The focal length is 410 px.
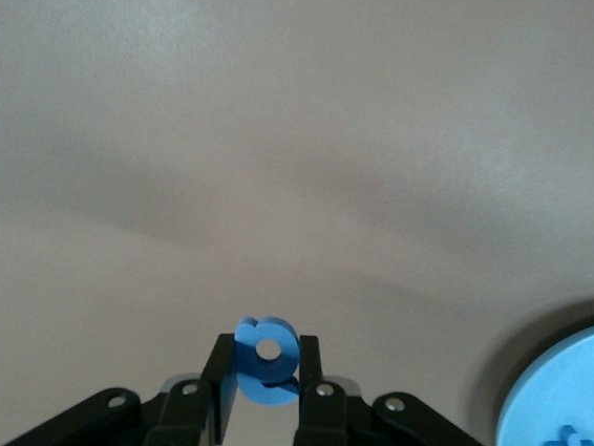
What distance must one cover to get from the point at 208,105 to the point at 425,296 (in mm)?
203

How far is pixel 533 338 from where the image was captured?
310mm

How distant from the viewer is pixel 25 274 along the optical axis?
0.290 m

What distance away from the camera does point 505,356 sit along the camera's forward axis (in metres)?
0.314

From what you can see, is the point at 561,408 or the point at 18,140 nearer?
the point at 18,140

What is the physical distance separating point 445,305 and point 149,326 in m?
0.221

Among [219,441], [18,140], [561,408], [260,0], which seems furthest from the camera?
[561,408]

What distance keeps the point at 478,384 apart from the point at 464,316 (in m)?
0.063

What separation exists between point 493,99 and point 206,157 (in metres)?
0.191

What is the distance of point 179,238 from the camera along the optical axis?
284 mm

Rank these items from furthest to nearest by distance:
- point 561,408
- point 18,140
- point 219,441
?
point 561,408
point 18,140
point 219,441

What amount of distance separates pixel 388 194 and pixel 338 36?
0.350 ft

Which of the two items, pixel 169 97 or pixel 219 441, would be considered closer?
pixel 219 441

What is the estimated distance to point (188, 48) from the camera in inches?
9.82

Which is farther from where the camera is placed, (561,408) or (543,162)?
(561,408)

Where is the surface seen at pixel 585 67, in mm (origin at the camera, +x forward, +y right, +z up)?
(256, 182, 98)

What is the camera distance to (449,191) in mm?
277

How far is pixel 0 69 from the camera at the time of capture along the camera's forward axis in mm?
251

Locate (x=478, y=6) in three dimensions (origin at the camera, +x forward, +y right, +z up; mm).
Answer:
(245, 110, 132)

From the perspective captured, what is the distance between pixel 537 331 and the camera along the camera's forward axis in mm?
309

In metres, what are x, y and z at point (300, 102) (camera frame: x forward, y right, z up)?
(0.259, 0.002, 0.077)

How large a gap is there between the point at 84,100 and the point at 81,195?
0.064 metres

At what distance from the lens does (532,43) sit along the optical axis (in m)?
0.251
